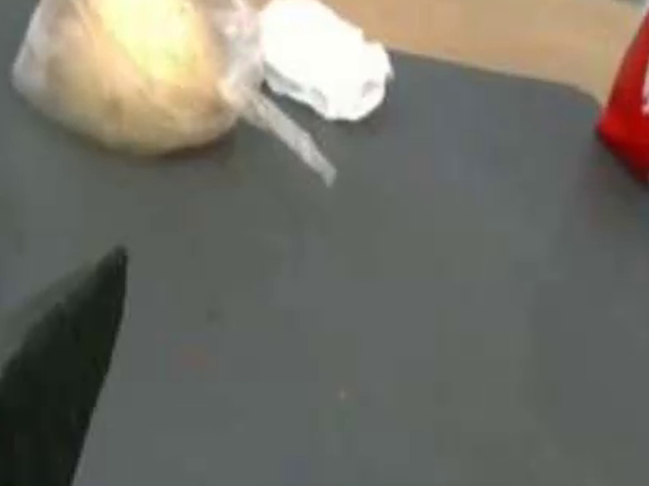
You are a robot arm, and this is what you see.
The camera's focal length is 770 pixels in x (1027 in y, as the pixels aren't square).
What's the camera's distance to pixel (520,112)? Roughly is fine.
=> around 0.52 metres
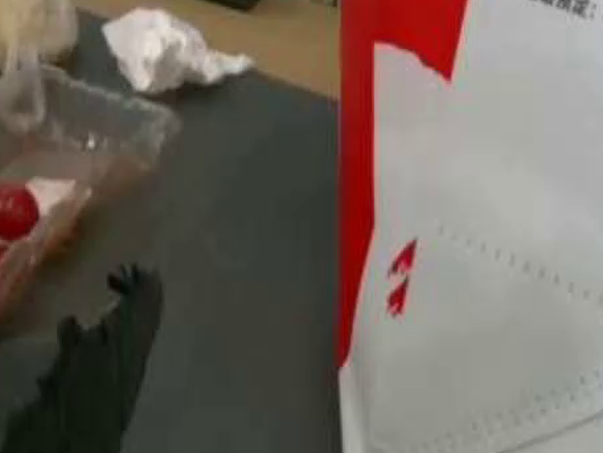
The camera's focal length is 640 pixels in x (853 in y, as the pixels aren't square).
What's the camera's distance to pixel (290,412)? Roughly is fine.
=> around 0.29 metres
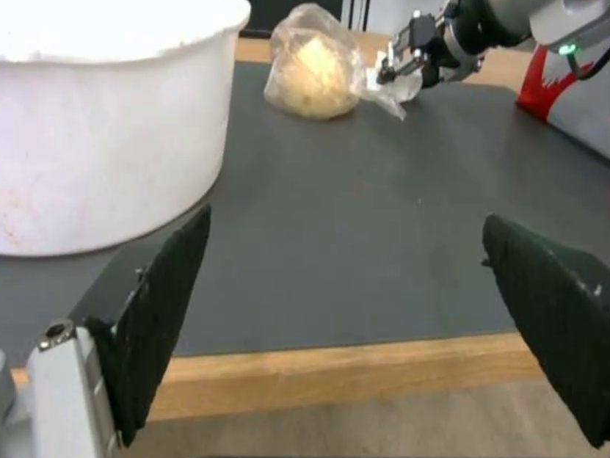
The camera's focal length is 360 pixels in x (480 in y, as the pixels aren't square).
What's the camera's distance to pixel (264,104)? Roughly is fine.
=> around 0.38 metres
